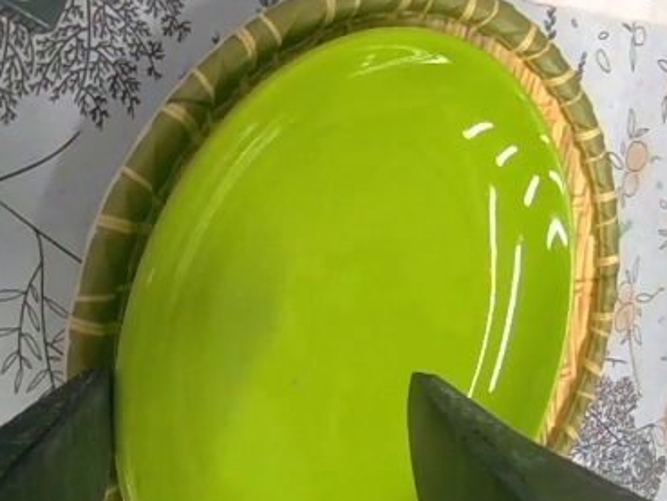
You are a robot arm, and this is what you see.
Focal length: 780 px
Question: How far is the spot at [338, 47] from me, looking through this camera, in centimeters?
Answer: It's about 16.0 cm away.

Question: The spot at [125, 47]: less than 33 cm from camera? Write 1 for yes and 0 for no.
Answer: 1

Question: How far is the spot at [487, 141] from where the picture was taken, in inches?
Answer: About 8.1 in.

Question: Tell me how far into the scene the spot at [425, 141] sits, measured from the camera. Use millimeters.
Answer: About 196 mm.

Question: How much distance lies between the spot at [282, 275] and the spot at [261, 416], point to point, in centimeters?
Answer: roughly 3.4 cm

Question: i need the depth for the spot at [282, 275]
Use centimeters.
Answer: Roughly 18.1 cm.

